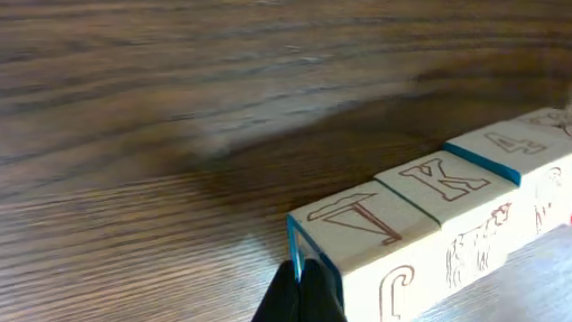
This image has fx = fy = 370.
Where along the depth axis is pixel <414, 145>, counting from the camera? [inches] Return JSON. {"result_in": 4.7}
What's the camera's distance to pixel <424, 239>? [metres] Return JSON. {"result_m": 0.089}
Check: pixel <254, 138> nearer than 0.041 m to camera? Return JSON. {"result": false}
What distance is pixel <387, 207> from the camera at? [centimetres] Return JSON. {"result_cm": 10.1}
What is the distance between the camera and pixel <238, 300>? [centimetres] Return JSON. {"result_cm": 11.2}
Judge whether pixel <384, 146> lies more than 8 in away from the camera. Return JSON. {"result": false}
